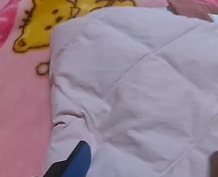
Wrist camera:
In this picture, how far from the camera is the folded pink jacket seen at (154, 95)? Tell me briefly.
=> The camera is 130 mm from the folded pink jacket seen at (154, 95).
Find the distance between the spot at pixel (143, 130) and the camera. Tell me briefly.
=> About 119 mm.
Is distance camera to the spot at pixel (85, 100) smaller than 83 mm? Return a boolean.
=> false
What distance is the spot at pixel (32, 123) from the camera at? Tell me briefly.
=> Its depth is about 198 mm.
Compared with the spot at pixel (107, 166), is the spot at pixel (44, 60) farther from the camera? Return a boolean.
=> true
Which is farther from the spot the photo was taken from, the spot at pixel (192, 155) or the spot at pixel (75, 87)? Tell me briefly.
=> The spot at pixel (75, 87) is deeper.
